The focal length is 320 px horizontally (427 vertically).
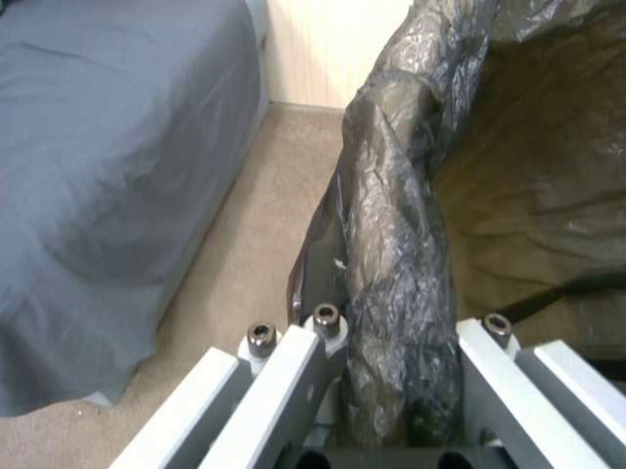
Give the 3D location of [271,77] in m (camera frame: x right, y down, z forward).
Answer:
(-0.129, -0.366, 0.970)

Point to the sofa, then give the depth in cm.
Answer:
(97, 169), 41.0 cm

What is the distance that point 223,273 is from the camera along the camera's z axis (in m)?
0.676

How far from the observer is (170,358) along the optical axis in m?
0.580

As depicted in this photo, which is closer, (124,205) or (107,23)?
(124,205)

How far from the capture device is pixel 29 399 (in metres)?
0.373

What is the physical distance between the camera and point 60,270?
0.354m

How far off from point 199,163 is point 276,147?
342mm

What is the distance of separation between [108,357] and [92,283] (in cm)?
8.0

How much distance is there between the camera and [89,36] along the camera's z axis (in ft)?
2.072

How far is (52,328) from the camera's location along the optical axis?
0.354 metres

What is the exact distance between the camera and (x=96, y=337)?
1.285 feet

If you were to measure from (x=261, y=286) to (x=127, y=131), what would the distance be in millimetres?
317

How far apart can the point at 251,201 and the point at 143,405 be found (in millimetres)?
398

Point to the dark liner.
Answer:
(398, 274)

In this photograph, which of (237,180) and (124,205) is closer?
(124,205)

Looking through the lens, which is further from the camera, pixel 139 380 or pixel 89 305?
pixel 139 380

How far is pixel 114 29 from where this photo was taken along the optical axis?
64.2cm

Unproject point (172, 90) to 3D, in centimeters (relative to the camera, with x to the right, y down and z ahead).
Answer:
(-23.0, -18.1, 51.9)
